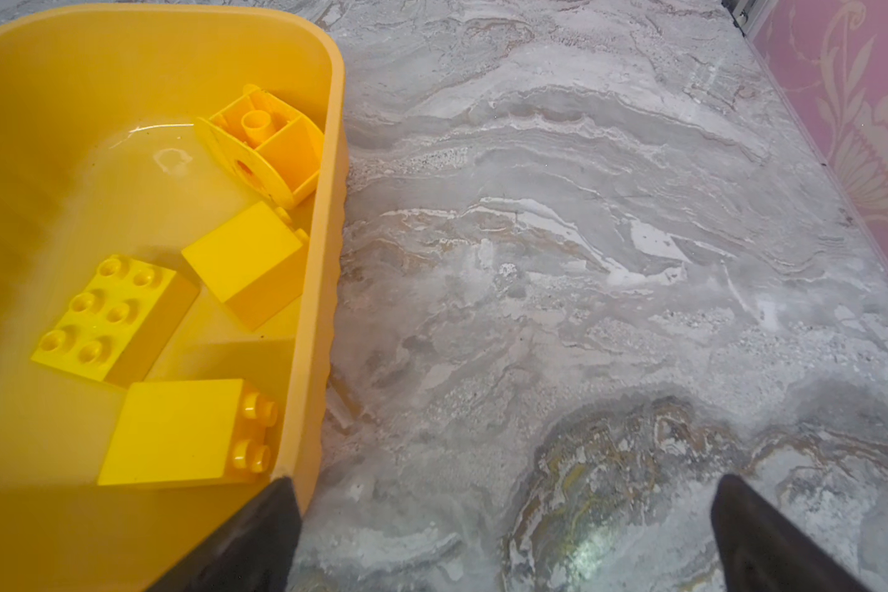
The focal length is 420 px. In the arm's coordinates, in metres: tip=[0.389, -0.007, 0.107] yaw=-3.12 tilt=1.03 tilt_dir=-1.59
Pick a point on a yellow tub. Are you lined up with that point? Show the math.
Yellow tub: at (58, 169)
Where the gripper would land if lowered straight down: (479, 520)
Offset right in the picture ≈ -0.217 m
Offset up in the picture ≈ 0.142 m
Picture right, in the arm's axes = (cos(yaw), sin(yaw)) = (cos(-3.12), sin(-3.12)) = (-1.000, -0.022)
Picture up, in the arm's axes = (-sin(yaw), cos(yaw)) = (0.022, -1.000)
Move = offset right × picture right + offset up × picture up = -0.217 × (-1.000, -0.022) + 0.142 × (0.022, -1.000) = (0.220, -0.137) m
Target = tip + move = (0.389, -0.007) + (0.220, -0.137) = (0.609, -0.144) m
Distance to move = √(0.220² + (-0.137)²) = 0.259 m
Lined up (within 0.02 m)? 0.259 ≥ 0.02, so no
